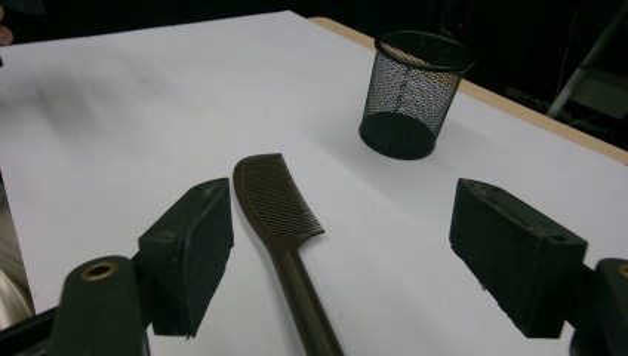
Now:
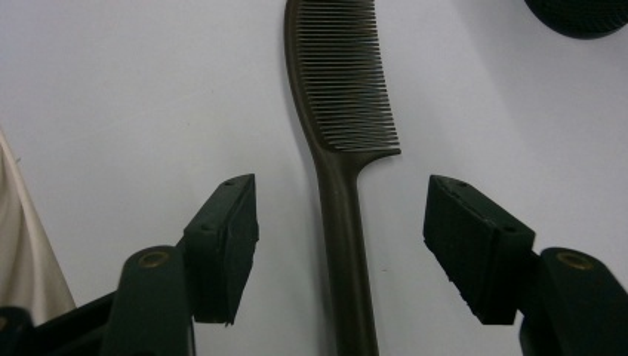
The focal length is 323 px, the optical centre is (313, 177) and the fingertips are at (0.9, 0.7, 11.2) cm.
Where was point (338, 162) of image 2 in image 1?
[282, 241]
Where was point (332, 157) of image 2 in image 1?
[278, 239]
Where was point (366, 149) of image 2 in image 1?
[301, 232]
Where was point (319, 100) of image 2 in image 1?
[262, 212]
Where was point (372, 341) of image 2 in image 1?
out of view
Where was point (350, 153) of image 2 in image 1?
[290, 235]
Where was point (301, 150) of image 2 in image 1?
[257, 247]
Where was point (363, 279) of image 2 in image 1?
[321, 315]
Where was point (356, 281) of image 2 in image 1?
[315, 317]
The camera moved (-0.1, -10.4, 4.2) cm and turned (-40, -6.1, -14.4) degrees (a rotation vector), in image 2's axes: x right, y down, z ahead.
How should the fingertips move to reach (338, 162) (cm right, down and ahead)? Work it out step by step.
Same point in image 1: (282, 241)
Lens distortion: small
Corrected for the turn = (282, 241) rotated by (40, 6.1, 14.4) degrees = (331, -5)
Disparity in y = -5 − 162 = -167 px
Pixels from centre = -5 − 177 = -182 px
Depth = (focal length × move down − pixels from centre × move ahead) ÷ disparity = (323 × (-10.4) − (-182) × 4.2) ÷ (-167) = (-3359.2 − (-764.4)) ÷ (-167) = -2594.8 ÷ (-167) = 15.5 cm
Right of the camera = (x − centre x) × depth ÷ focal length = (338 − 313) × 15.5 ÷ 323 = 1.2 cm
Down from the camera = (y − centre y) × depth ÷ focal length = (162 − 177) × 15.5 ÷ 323 = -0.7 cm
From the fingertips = (right, down, depth) − fingertips = (1.2, -0.7, 15.5) − (0.9, 0.7, 11.2) = (0.3, -1.4, 4.3) cm
Between the fingers? no
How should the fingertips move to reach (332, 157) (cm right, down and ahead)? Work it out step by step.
Same point in image 1: (278, 239)
Lens distortion: small
Corrected for the turn = (278, 239) rotated by (40, 6.1, 14.4) degrees = (327, -8)
Disparity in y = -8 − 157 = -165 px
Pixels from centre = -8 − 177 = -185 px
Depth = (focal length × move down − pixels from centre × move ahead) ÷ disparity = (323 × (-10.4) − (-185) × 4.2) ÷ (-165) = (-3359.2 − (-777)) ÷ (-165) = -2582.2 ÷ (-165) = 15.6 cm
Right of the camera = (x − centre x) × depth ÷ focal length = (332 − 313) × 15.6 ÷ 323 = 0.9 cm
Down from the camera = (y − centre y) × depth ÷ focal length = (157 − 177) × 15.6 ÷ 323 = -1.0 cm
From the fingertips = (right, down, depth) − fingertips = (0.9, -1.0, 15.6) − (0.9, 0.7, 11.2) = (0.0, -1.7, 4.4) cm
Between the fingers? no
